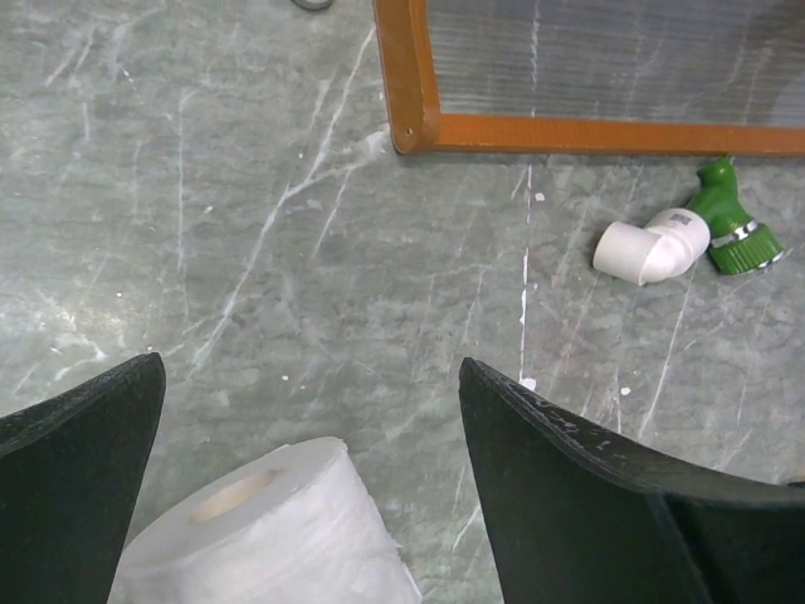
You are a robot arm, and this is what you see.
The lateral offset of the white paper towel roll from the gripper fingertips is 13 mm left.
